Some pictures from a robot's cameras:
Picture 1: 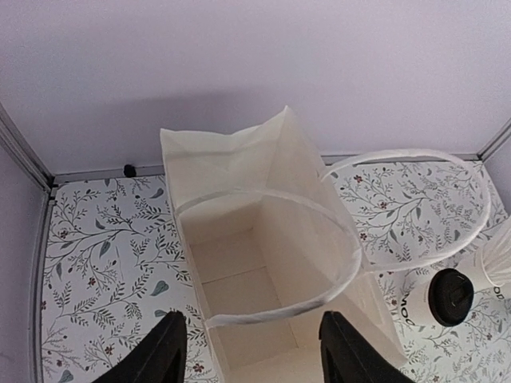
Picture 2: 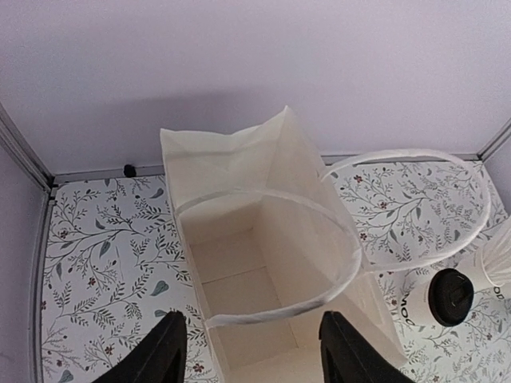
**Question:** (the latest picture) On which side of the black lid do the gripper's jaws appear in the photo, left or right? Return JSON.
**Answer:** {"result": "left"}

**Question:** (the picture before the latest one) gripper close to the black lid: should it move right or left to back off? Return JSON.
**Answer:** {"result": "left"}

